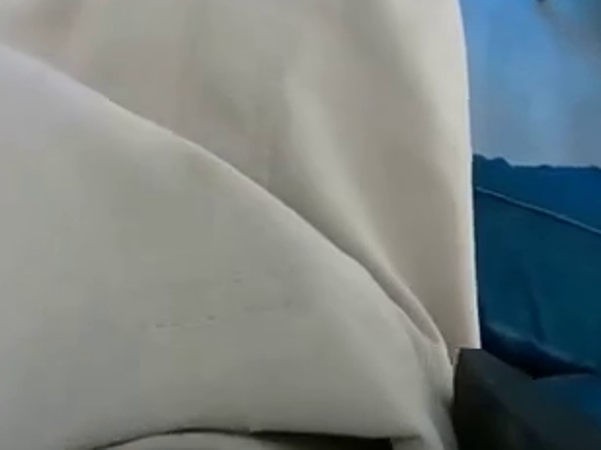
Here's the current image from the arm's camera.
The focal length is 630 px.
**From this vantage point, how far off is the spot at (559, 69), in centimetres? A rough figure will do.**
184

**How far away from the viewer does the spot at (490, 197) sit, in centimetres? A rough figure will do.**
56

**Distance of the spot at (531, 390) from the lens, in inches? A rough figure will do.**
3

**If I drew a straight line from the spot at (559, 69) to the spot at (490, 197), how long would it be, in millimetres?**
1459

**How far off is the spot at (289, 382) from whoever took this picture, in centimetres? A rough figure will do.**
9

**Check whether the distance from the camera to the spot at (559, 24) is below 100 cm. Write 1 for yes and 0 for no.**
0

